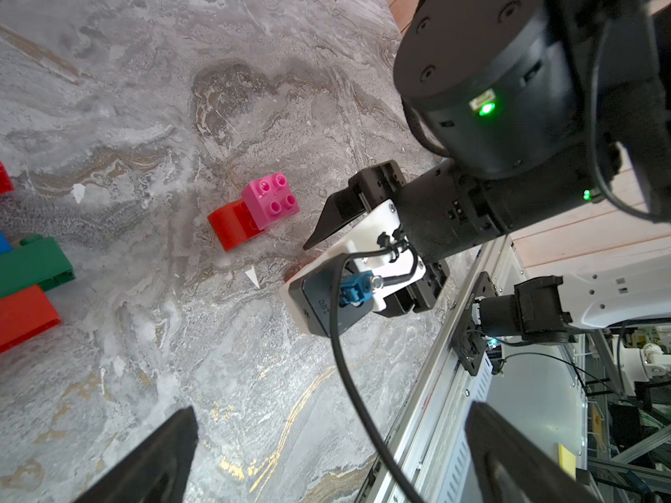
Q: lateral offset of the pink brick at (268,196) from the end effector's fingertips. Tell me briefly. -> For the pink brick at (268,196): 1.9 in left.
what sideways move puts the gripper in line with the dark green brick at (35,263)? Tell me briefly. -> Probably 6.1 in left.
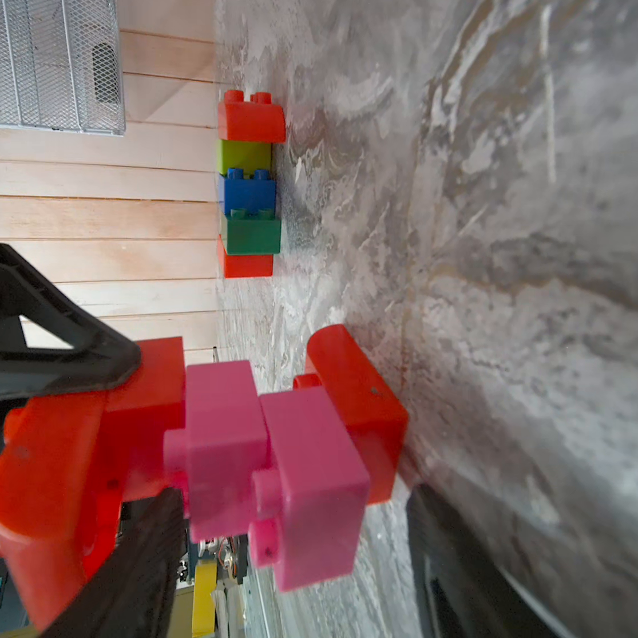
Q: lateral offset of the red lego brick at (249,121) from the end effector's fingertips. Tell me briefly. -> For the red lego brick at (249,121): 1.1 in left.
